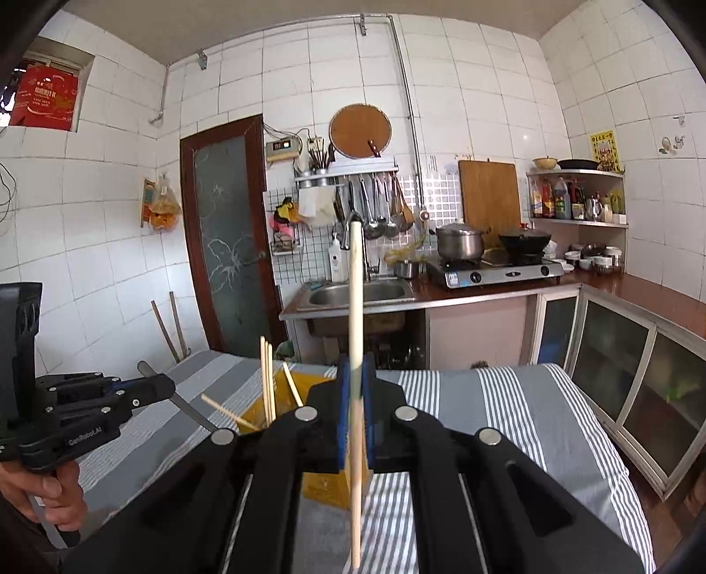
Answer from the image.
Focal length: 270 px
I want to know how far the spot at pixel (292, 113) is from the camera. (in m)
1.421
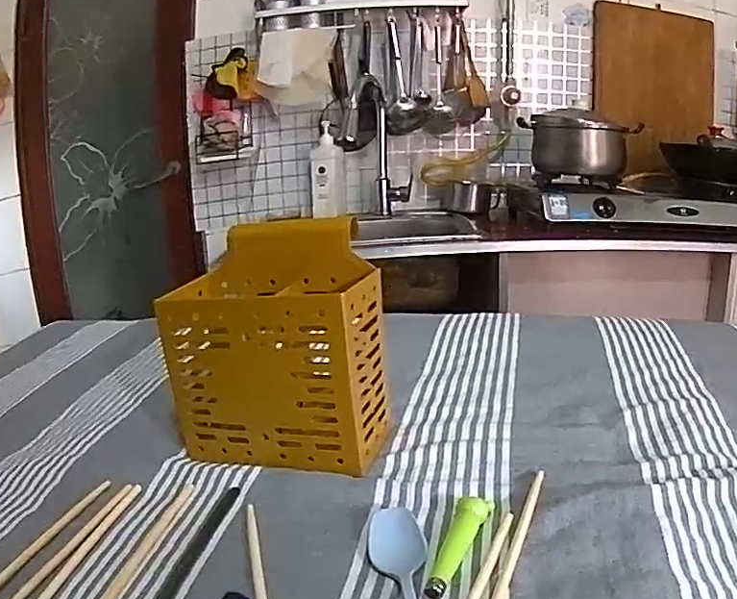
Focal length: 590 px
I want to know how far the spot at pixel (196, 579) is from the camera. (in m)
0.304
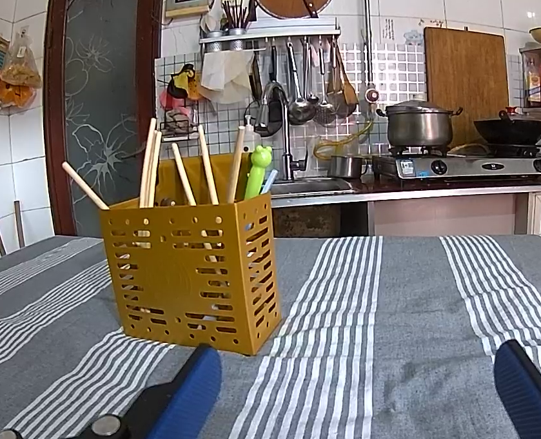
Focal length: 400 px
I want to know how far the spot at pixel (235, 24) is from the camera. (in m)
1.575
